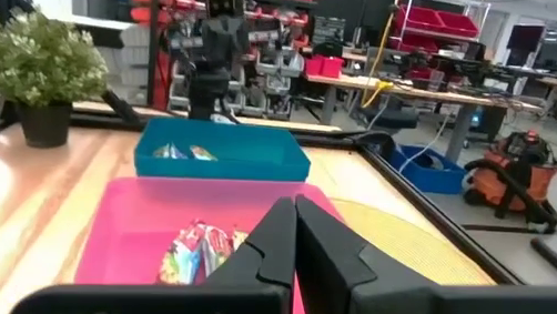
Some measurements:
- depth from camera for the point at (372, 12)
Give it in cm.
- 421.1 cm
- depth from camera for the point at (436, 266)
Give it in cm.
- 46.5 cm
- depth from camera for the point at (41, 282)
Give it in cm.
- 32.5 cm
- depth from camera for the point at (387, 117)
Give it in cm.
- 300.5 cm
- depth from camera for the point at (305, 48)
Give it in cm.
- 239.5 cm
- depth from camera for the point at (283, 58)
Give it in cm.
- 224.4 cm
